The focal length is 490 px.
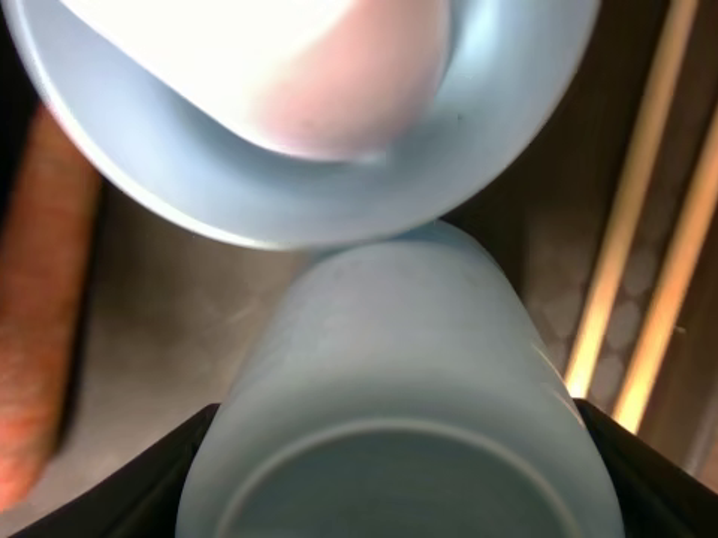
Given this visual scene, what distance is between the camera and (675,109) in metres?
0.134

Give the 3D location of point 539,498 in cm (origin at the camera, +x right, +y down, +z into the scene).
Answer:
(2.3, 2.9, 6.1)

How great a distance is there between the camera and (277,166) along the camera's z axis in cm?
13.7

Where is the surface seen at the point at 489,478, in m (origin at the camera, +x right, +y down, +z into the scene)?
(0.017, 0.027, 0.061)

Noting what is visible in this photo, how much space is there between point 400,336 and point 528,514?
2.9cm

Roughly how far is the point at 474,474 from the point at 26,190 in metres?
0.139

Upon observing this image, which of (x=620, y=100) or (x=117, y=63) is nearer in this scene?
(x=117, y=63)

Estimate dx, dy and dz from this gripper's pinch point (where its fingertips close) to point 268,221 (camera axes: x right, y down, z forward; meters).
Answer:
(-0.026, -0.046, 0.021)

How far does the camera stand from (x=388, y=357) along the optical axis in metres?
0.067

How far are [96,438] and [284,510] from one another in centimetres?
13.3

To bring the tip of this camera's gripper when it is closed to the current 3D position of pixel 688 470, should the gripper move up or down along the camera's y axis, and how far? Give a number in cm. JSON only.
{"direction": "down", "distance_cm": 3.2}

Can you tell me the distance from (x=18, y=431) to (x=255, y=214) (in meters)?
0.098

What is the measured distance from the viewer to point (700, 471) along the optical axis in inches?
6.12

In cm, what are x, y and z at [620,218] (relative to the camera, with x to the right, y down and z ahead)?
(7.7, -1.5, 14.0)

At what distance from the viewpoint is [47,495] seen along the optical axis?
0.567 feet

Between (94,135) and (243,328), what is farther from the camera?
(243,328)

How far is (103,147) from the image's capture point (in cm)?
10.8

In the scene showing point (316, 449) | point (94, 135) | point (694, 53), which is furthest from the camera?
point (694, 53)

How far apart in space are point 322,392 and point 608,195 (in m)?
0.118

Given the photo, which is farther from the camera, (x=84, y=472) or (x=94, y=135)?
(x=84, y=472)

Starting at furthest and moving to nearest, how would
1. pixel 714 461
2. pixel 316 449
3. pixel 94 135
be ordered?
pixel 714 461, pixel 94 135, pixel 316 449

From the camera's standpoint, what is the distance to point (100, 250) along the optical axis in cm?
15.7

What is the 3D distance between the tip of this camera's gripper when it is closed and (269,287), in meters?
0.074

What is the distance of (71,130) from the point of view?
0.106m

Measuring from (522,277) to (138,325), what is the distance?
0.124 metres

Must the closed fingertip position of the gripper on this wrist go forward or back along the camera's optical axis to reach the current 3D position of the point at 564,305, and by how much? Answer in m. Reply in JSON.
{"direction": "forward", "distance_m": 0.053}

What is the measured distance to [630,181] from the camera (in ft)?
0.451
